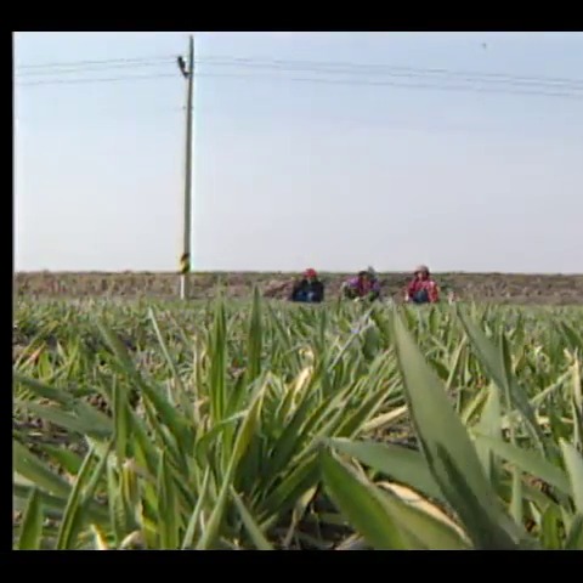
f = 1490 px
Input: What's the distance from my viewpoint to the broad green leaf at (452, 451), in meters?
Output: approximately 0.696 m
